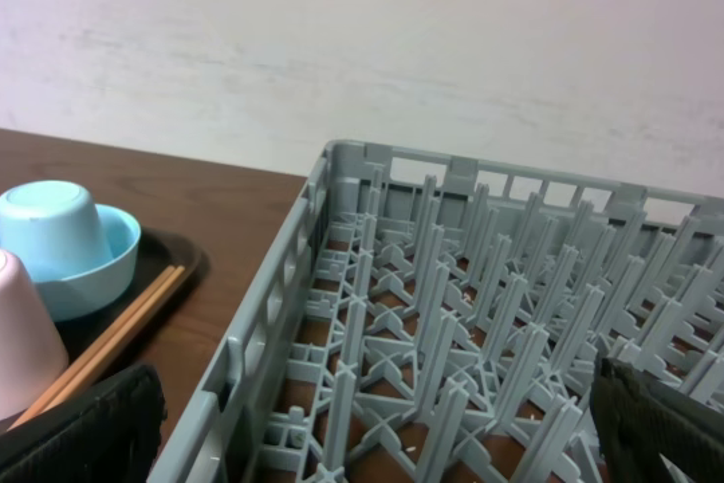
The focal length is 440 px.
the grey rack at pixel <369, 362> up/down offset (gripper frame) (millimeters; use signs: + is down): 139
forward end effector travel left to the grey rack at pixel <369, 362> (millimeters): 176
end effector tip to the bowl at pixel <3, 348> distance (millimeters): 245
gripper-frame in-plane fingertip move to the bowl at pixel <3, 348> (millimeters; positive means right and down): -200, 81
